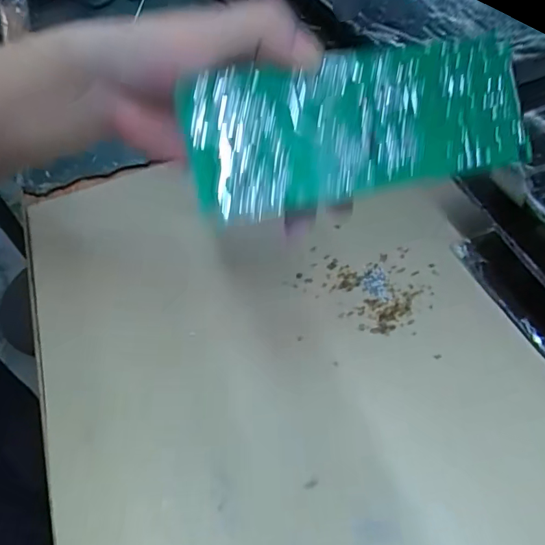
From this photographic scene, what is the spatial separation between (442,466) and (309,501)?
0.068 m

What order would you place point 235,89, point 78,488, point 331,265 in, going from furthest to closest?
1. point 331,265
2. point 78,488
3. point 235,89

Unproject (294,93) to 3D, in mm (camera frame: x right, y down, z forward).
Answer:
(10, -80, 214)

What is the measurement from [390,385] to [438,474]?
0.166 ft

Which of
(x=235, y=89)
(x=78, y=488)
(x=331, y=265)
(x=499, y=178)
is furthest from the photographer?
(x=331, y=265)

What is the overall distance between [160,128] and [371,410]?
0.610 ft

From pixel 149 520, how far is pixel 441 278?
0.217 m

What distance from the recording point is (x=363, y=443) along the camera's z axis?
245mm

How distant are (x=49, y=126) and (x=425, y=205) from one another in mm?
243

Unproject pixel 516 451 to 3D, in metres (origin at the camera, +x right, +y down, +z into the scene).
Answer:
(0.121, 0.089, 0.235)

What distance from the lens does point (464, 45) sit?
23.3cm

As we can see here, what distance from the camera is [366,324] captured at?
11.26 inches

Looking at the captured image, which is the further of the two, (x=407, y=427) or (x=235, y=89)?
(x=407, y=427)

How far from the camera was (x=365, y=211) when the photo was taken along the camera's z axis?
1.097 ft

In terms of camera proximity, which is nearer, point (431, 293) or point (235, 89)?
point (235, 89)

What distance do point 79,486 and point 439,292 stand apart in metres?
0.232

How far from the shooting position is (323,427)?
0.250 m

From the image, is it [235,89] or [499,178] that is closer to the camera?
[235,89]

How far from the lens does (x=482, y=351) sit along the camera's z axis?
0.886 ft

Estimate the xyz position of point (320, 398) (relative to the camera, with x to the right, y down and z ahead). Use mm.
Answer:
(26, 69, 260)

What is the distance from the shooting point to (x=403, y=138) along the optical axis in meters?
0.225

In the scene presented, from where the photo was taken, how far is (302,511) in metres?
0.227

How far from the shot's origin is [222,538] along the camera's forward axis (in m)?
0.222
